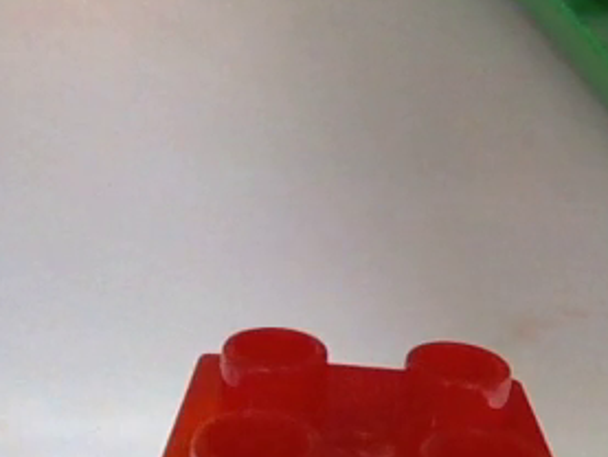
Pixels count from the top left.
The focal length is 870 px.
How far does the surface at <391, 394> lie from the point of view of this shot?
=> 7.6 cm.
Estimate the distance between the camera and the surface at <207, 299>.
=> 16.9 cm.
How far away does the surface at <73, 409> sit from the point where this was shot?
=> 17.4 cm.
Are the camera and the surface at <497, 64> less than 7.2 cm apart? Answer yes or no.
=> No.
